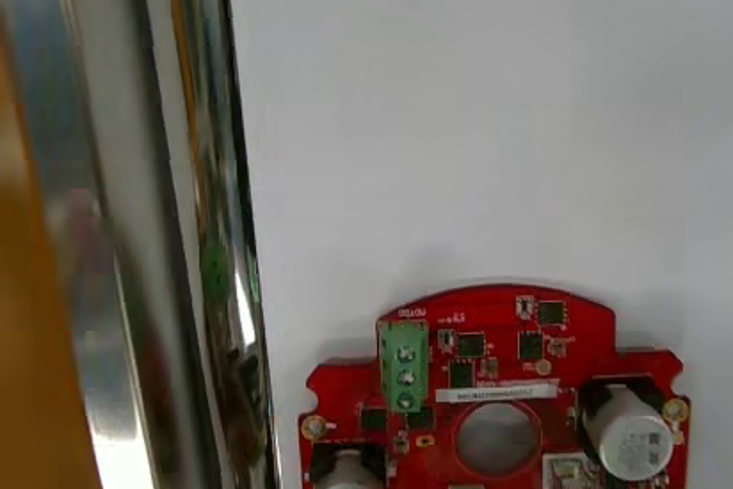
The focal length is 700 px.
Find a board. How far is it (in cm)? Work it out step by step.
Position in the image: (490, 456)
Endpoints: (301, 461), (687, 461)
Apparent span = 687 - 301 = 386 px
True span ≈ 9.1 cm
Depth = focal length × true span / apparent span = 700 × 9.1 / 386 = 16.5 cm
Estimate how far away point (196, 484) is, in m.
0.15
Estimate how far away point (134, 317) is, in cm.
13.0
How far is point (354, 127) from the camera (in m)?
0.14
